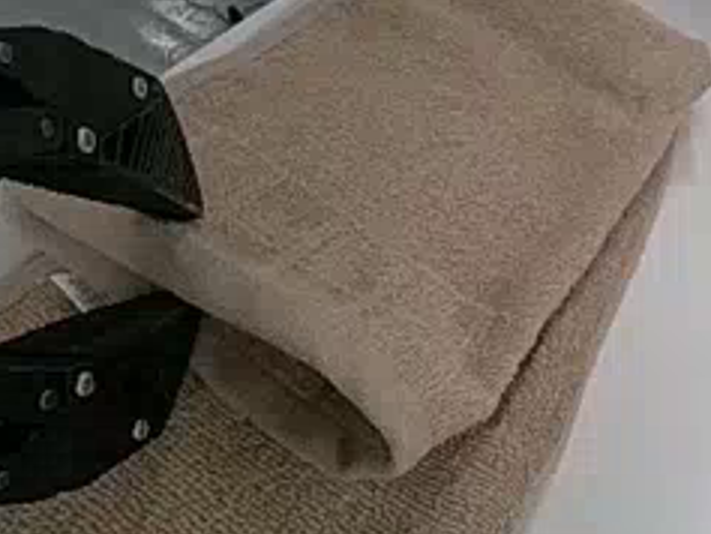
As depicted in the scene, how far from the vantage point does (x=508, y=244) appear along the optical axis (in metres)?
0.244

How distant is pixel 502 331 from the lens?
218mm

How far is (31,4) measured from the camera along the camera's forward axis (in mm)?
1492

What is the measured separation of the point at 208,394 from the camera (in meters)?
0.194

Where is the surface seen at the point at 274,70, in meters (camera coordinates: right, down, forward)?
(-0.033, -0.083, 0.277)

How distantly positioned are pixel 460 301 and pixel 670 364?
8.8cm

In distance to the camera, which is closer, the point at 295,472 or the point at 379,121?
the point at 295,472

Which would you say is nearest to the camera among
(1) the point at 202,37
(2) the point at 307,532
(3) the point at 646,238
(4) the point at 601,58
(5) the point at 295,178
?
(2) the point at 307,532

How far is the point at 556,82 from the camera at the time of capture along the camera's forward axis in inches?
12.17

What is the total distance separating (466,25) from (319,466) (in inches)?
9.07

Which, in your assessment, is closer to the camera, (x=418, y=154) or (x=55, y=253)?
(x=55, y=253)

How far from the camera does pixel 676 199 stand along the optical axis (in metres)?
0.297

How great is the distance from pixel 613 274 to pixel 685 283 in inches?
1.55

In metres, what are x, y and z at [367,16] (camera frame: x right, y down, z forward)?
(0.006, -0.120, 0.310)

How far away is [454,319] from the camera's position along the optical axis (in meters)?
0.217

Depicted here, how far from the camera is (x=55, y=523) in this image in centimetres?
16.7

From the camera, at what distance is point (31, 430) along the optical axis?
132 millimetres

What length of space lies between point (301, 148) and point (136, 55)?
4.478 feet

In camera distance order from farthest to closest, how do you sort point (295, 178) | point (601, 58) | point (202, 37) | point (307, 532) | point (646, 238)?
point (202, 37) → point (601, 58) → point (646, 238) → point (295, 178) → point (307, 532)

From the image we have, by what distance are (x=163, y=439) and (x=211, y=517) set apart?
0.083 ft

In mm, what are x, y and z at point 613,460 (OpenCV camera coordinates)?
(86, 64, 209)

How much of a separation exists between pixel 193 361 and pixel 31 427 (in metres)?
0.066

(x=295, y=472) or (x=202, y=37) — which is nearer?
(x=295, y=472)
